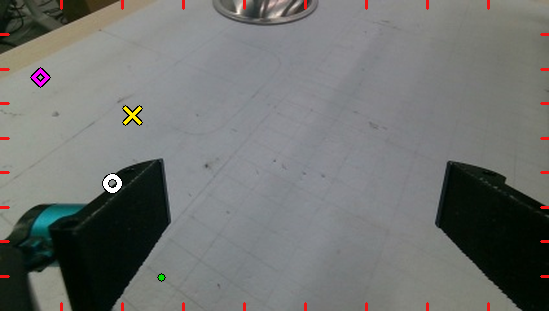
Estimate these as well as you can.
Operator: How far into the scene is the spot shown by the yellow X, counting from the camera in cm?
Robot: 25.2
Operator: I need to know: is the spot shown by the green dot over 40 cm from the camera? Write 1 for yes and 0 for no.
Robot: 0
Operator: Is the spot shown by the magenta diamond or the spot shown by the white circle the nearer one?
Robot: spot shown by the white circle
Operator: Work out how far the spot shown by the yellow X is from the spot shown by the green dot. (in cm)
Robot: 15.1
